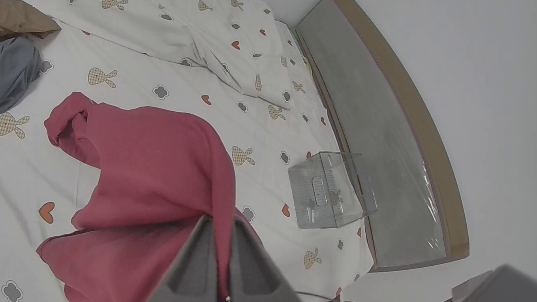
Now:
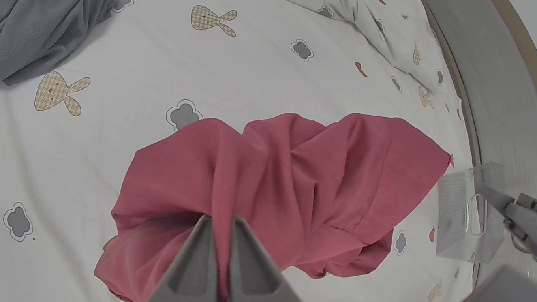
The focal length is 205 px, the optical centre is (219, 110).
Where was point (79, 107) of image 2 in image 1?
[23, 133]
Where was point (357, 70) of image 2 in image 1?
[203, 101]
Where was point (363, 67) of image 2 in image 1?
[210, 98]
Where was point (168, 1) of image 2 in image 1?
[75, 65]
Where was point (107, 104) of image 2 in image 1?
[39, 131]
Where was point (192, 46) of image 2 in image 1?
[88, 95]
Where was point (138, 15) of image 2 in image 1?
[56, 76]
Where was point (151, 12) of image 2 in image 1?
[64, 73]
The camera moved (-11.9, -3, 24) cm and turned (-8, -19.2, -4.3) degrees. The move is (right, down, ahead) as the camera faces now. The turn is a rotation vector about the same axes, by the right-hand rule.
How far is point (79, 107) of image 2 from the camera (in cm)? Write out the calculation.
Match in image 1: (23, 133)
Lens distortion: too large to triangulate
Depth ≈ 23.7 cm
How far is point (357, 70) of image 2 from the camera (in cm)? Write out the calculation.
Match in image 1: (203, 101)
Lens distortion: too large to triangulate
Depth ≈ 37.6 cm
